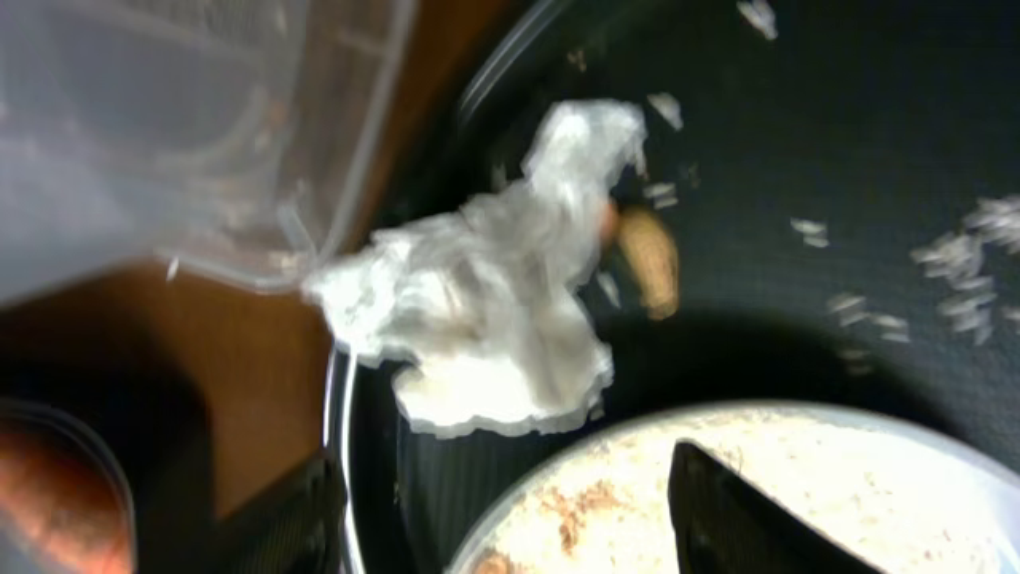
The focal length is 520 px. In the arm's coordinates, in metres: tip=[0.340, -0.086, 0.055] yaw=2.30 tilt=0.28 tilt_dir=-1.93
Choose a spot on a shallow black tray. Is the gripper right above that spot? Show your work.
Shallow black tray: at (851, 133)
Going straight down, the gripper lands at: (524, 399)
Offset right in the picture ≈ 0.077 m
Offset up in the picture ≈ 0.064 m
Picture right, in the arm's axes = (cos(yaw), sin(yaw)) = (cos(2.30), sin(2.30)) = (-0.666, 0.746)
Picture up, in the arm's axes = (-sin(yaw), cos(yaw)) = (-0.746, -0.666)
Move = offset right × picture right + offset up × picture up = 0.077 × (-0.666, 0.746) + 0.064 × (-0.746, -0.666) = (-0.099, 0.015) m
New position = tip + move = (0.340, -0.086) + (-0.099, 0.015) = (0.241, -0.071) m
Distance to move = √((-0.099)² + 0.015²) = 0.100 m
Lined up (within 0.02 m)? 0.100 ≥ 0.02, so no
